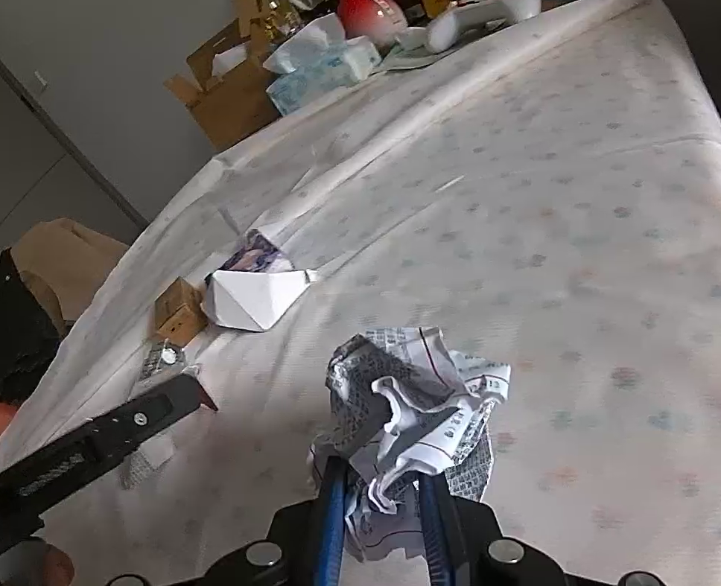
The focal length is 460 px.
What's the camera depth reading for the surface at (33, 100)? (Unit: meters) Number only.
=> 1.424
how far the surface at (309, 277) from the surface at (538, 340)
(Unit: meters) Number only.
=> 0.149
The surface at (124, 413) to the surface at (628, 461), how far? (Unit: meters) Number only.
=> 0.185
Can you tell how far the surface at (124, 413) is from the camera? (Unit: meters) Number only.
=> 0.165
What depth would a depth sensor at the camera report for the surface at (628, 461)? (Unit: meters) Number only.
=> 0.113
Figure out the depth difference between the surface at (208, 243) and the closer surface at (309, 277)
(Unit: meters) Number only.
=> 0.161
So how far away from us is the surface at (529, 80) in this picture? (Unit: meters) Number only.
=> 0.325
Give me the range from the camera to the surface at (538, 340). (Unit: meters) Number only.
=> 0.161
